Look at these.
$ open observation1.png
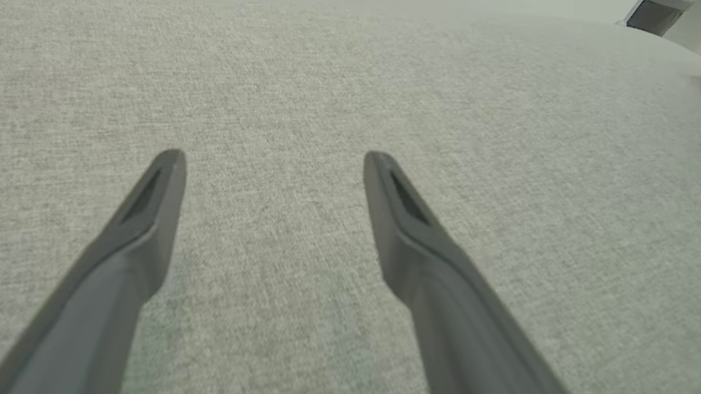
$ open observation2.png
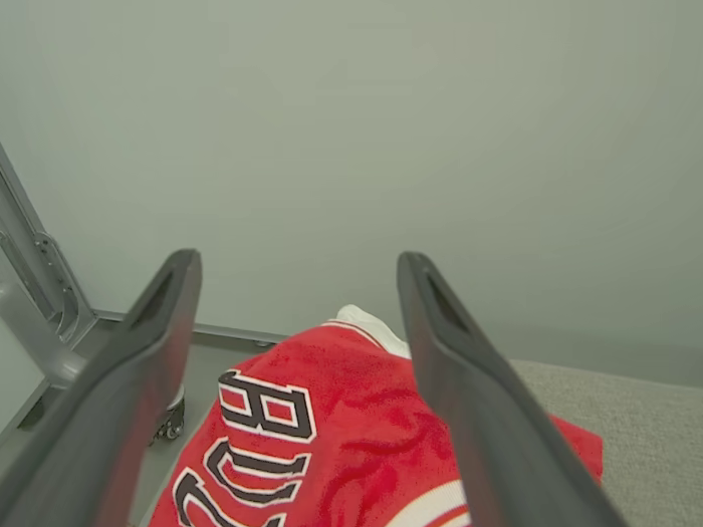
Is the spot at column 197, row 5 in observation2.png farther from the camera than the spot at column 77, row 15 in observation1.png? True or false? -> true
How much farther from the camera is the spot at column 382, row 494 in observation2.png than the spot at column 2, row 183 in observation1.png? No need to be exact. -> 11cm
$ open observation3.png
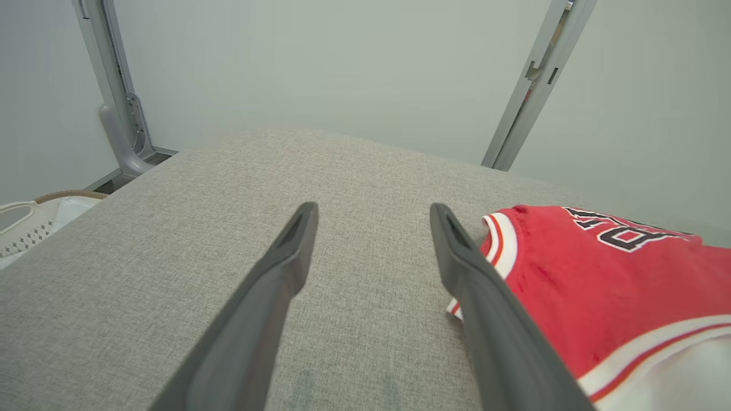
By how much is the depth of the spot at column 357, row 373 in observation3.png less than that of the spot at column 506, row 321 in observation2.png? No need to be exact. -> 46cm
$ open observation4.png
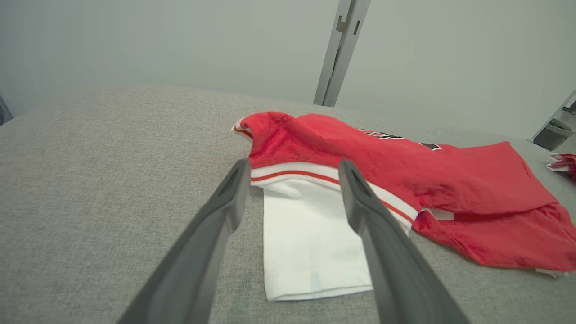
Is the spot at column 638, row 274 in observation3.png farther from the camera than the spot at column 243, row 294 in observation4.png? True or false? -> true
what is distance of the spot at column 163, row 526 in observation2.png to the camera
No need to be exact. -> 22cm
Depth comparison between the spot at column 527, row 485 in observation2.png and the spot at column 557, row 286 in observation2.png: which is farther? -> the spot at column 557, row 286 in observation2.png
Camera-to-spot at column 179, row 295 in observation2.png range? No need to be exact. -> 8cm
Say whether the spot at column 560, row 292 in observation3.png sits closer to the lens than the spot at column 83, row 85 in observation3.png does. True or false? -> true
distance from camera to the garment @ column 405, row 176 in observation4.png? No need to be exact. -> 20cm
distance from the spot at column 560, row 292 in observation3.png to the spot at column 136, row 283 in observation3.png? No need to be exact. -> 29cm
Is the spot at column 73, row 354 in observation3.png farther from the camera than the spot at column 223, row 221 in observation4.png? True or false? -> true
